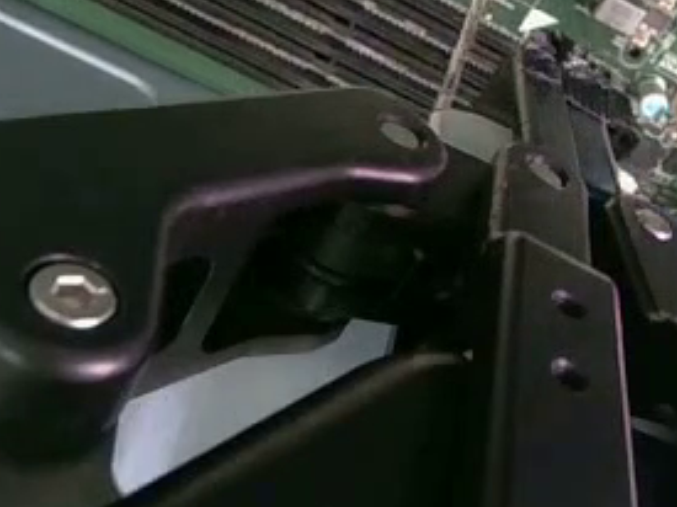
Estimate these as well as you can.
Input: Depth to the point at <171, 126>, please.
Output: Seen from the camera, the point at <171, 126> lies at a depth of 95 millimeters.
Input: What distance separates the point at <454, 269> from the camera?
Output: Relative to the camera, the point at <454, 269> sits at a depth of 114 millimeters.
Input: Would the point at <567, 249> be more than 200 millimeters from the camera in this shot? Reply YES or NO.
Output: NO
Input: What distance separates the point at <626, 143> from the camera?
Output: The distance from the camera to the point at <626, 143> comes out to 210 millimeters.
